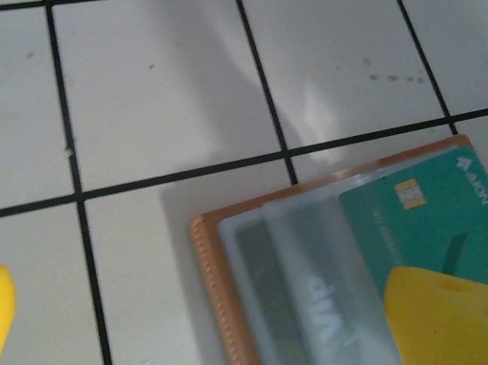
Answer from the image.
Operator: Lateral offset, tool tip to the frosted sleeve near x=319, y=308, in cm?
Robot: 5.3 cm right
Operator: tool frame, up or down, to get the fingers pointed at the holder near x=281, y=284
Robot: down
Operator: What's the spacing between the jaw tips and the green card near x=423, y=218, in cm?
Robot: 14.0 cm
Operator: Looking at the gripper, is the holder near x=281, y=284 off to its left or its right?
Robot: right
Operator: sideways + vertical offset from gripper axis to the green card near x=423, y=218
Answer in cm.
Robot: 11.0 cm right, 3.8 cm down
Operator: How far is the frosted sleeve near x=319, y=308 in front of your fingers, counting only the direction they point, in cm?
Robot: 4.5 cm
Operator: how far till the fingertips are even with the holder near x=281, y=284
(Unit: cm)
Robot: 5.0 cm
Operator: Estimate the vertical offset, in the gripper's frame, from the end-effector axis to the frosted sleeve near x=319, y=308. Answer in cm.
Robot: 6.1 cm down
